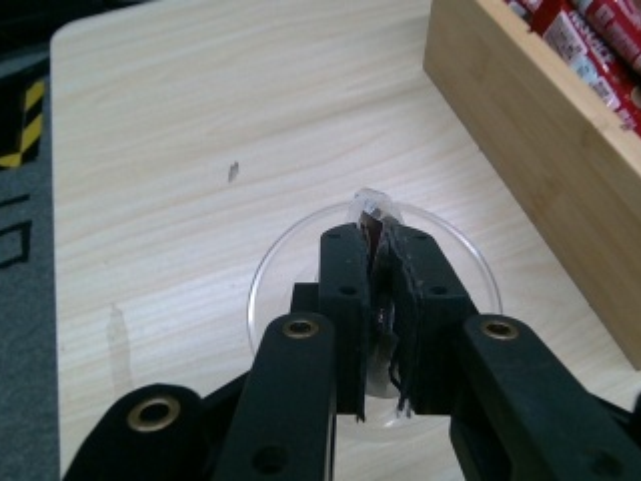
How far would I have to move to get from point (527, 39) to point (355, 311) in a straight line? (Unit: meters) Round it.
Approximately 0.19 meters
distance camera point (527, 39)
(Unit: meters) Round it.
Approximately 0.20 meters
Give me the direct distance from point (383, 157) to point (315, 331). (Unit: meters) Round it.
Approximately 0.21 meters
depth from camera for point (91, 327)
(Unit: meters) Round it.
Approximately 0.23 meters
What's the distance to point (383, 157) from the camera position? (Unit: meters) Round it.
Approximately 0.27 meters
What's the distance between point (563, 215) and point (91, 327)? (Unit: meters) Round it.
Approximately 0.24 meters
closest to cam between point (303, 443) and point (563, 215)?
Point (303, 443)
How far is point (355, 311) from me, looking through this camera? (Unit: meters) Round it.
Approximately 0.08 meters
